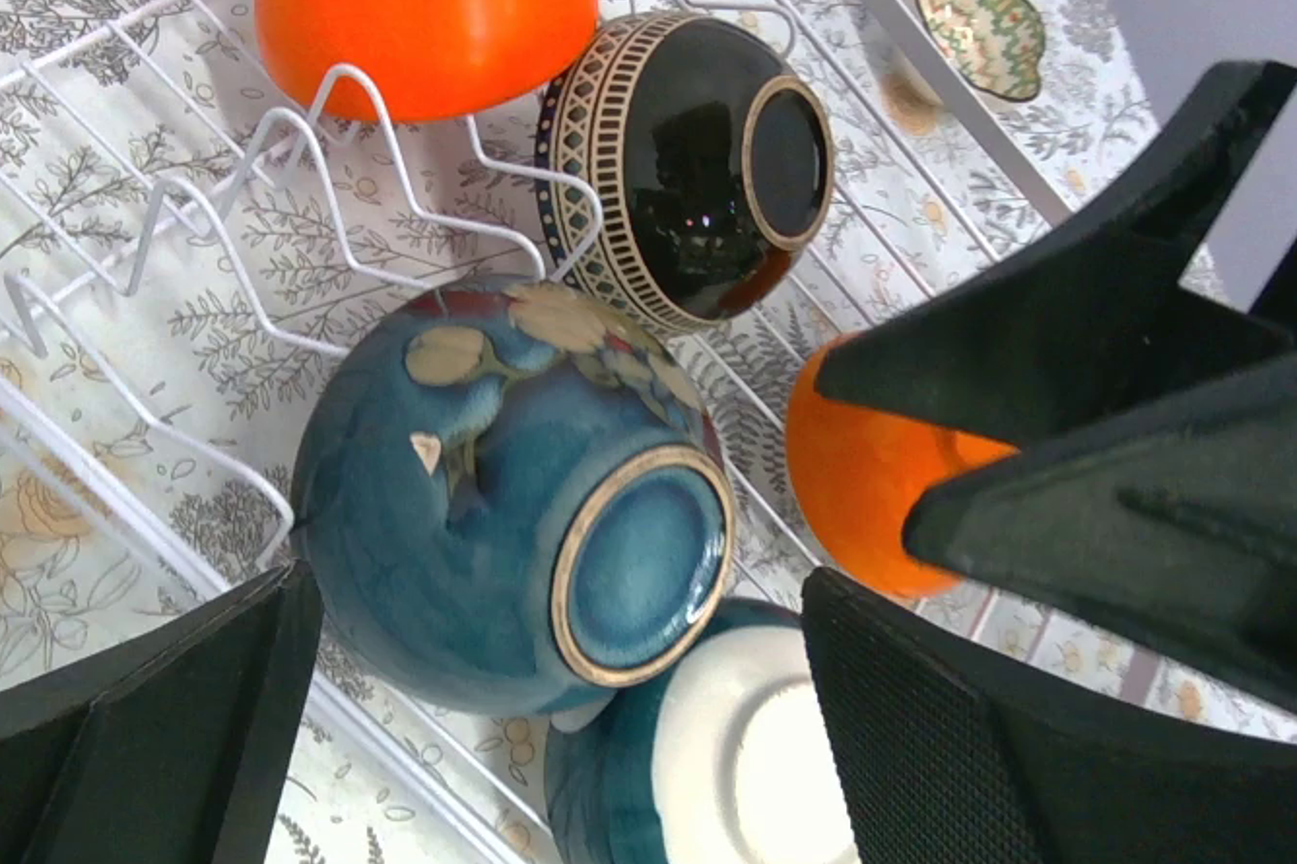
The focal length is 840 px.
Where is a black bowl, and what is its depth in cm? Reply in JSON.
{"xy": [692, 162], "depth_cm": 24.9}
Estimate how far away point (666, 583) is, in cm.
20.4
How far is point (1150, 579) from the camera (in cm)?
14.1
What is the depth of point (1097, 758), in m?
0.065
